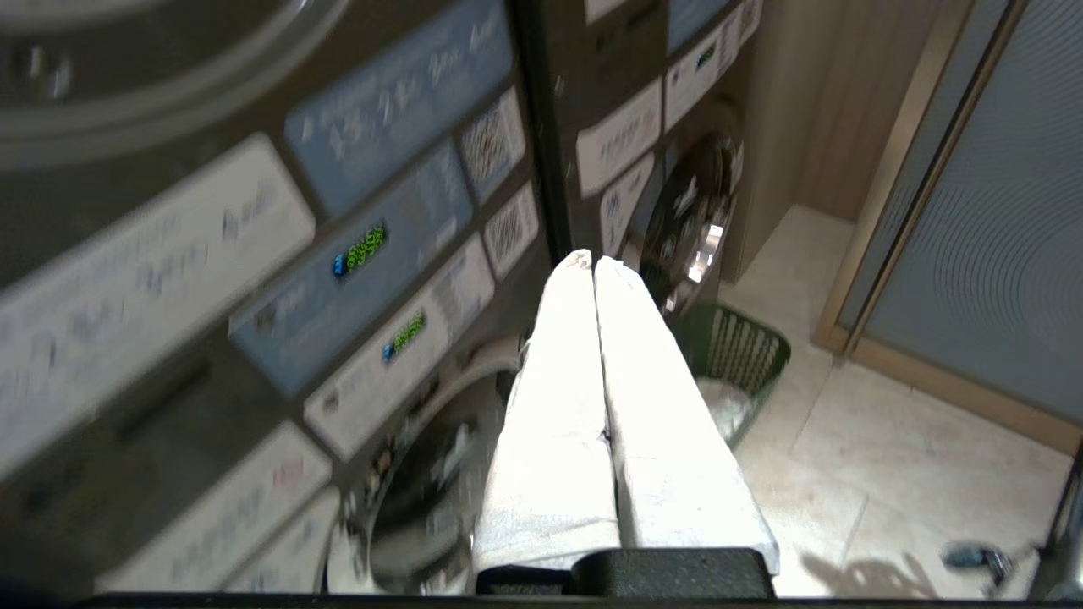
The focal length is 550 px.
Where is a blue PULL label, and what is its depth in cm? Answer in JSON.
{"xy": [359, 129], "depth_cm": 49.2}
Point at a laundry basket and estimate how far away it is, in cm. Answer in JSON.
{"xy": [734, 352], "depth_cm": 142.3}
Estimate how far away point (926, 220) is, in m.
1.163
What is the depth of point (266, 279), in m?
0.456
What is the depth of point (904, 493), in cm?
134.8
